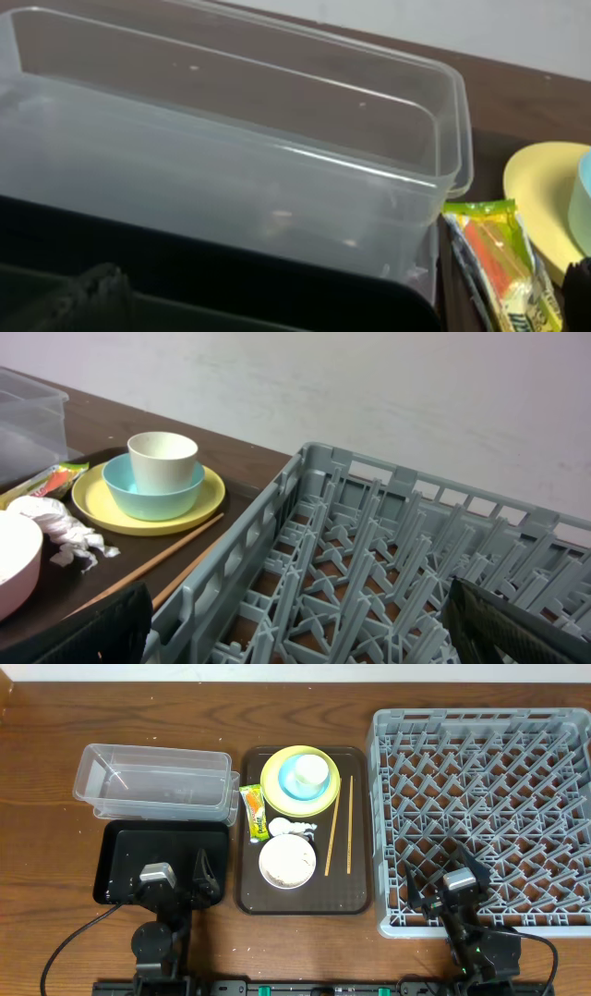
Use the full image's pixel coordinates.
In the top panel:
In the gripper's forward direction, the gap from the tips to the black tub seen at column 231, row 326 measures 10.9cm.
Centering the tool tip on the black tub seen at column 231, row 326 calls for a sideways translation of 5.7cm to the left.
